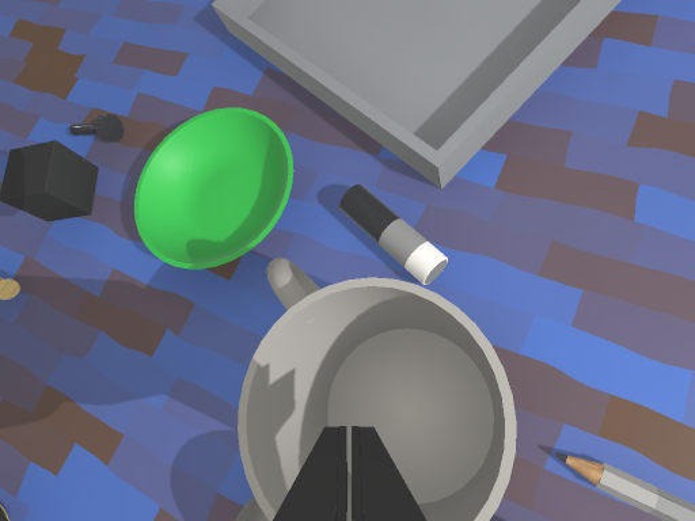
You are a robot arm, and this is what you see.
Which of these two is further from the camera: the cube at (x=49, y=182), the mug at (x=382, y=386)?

cube

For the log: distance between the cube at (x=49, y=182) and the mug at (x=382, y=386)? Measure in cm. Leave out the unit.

24

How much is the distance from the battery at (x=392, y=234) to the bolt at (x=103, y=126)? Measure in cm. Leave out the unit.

22

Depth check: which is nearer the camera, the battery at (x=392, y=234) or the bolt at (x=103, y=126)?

battery

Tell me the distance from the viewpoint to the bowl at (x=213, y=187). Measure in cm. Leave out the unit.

29

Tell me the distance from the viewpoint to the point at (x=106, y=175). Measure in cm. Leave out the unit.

32

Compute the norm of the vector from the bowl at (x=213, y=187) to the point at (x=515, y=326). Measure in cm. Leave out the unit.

20

